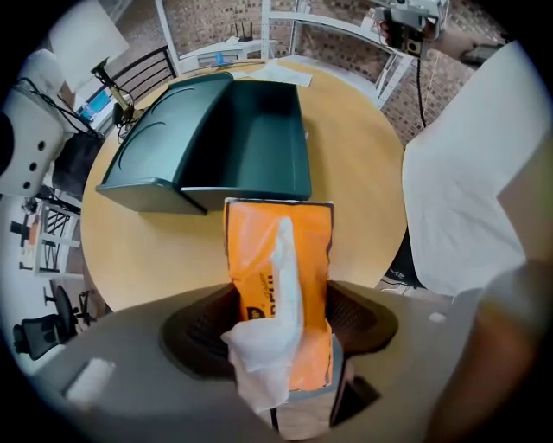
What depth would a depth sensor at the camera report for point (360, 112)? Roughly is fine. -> 294mm
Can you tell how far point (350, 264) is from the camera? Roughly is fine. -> 195mm
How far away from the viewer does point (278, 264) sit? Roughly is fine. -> 65mm
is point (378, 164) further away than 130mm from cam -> yes
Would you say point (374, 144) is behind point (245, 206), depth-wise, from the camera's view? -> yes
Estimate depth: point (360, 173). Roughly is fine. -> 240mm
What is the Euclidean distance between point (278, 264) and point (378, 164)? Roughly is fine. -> 339mm
